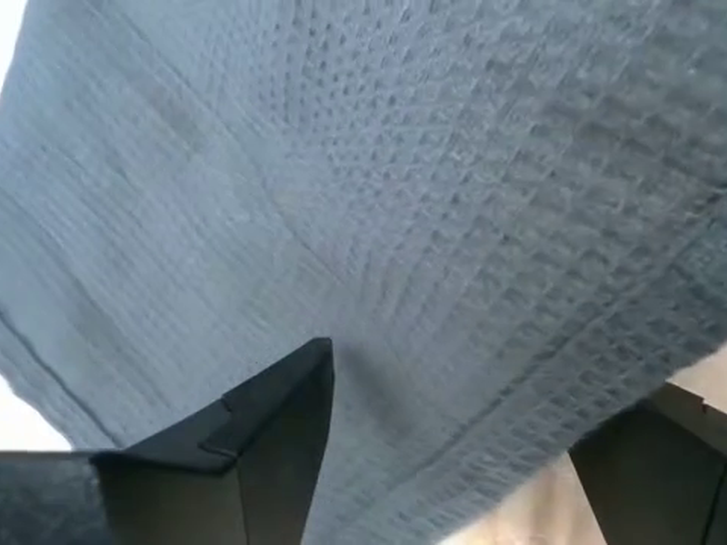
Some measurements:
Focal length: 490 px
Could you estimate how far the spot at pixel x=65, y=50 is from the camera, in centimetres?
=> About 14.4 centimetres
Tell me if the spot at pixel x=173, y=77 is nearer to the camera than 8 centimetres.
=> No
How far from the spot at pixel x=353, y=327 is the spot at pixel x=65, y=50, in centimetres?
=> About 11.8 centimetres
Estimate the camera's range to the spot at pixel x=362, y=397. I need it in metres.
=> About 0.111 metres
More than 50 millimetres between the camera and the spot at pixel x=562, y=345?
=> Yes
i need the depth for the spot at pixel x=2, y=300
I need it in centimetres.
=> About 14.8 centimetres
